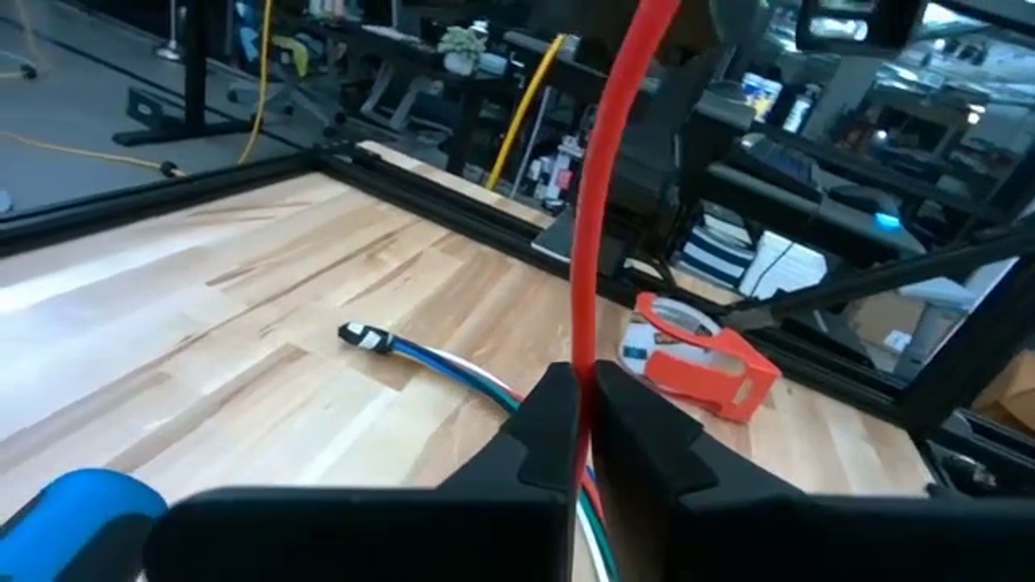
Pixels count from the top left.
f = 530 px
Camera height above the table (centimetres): 25.3
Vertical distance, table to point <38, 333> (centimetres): 0.0
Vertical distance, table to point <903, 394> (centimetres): 2.5
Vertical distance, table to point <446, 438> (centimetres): 0.0
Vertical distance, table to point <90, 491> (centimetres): 11.2
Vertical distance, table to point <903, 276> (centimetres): 14.0
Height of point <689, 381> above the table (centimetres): 2.5
